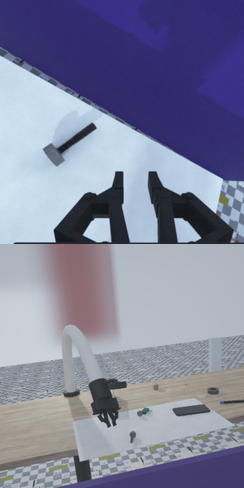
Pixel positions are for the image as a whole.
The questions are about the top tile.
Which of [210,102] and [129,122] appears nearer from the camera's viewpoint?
[210,102]

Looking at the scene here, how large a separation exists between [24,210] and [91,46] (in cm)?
51.1

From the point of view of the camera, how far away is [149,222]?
178mm

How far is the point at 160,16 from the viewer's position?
34.8 cm

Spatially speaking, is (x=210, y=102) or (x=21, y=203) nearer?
(x=21, y=203)

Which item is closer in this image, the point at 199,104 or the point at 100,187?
the point at 100,187

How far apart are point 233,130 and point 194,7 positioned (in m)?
0.42

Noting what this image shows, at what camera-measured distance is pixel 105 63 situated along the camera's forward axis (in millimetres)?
575

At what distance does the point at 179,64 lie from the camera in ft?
1.41

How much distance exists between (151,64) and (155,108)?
8.94 inches

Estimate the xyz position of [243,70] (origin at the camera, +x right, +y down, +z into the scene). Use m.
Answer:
(0.274, -0.118, 0.358)

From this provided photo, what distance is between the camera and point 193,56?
0.39 meters

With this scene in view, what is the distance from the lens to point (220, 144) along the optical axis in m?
0.65

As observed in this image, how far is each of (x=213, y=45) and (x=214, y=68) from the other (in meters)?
0.06

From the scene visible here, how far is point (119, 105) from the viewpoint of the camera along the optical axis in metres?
0.80

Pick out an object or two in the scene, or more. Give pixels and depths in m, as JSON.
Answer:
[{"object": "bolt", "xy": [57, 152], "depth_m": 0.158}]

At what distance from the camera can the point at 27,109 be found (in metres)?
0.19

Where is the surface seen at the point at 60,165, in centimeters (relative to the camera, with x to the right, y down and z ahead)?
(-6.8, 4.8, 17.7)
